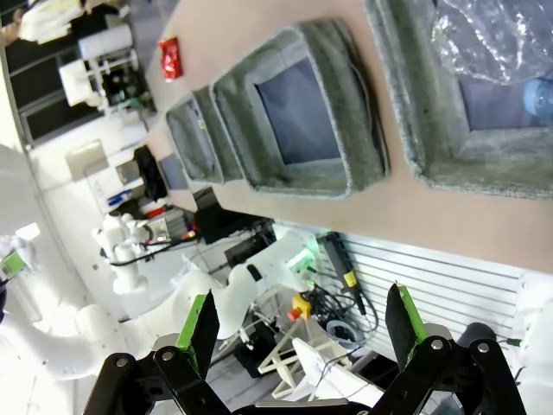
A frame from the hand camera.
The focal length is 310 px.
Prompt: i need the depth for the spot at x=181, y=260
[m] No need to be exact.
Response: The camera is 2.74 meters from the spot at x=181, y=260.

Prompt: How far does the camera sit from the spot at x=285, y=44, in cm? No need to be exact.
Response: I'd estimate 41 centimeters.

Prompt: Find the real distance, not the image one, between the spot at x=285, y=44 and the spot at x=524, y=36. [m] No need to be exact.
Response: 0.32 meters or so.

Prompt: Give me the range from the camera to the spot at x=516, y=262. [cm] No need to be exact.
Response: That's 28 centimeters.

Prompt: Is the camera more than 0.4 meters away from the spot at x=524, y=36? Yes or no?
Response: no

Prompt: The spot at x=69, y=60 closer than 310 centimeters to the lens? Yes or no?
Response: no

